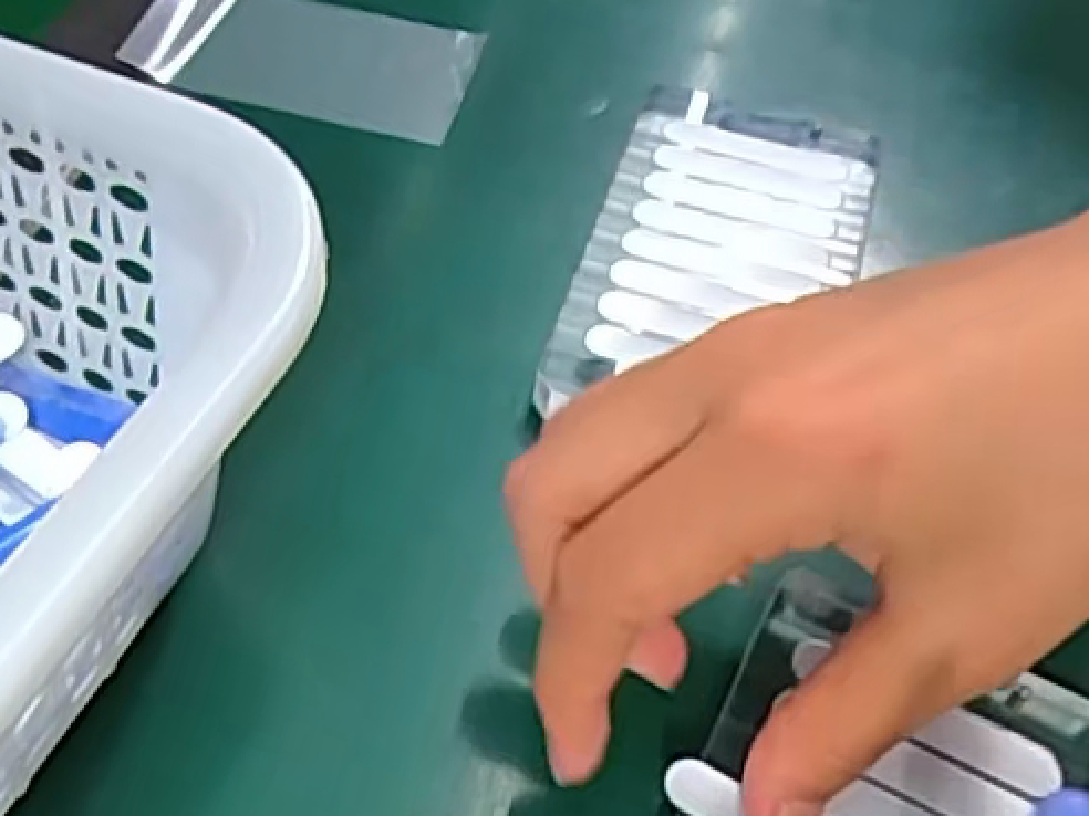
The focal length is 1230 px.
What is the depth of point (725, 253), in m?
0.323
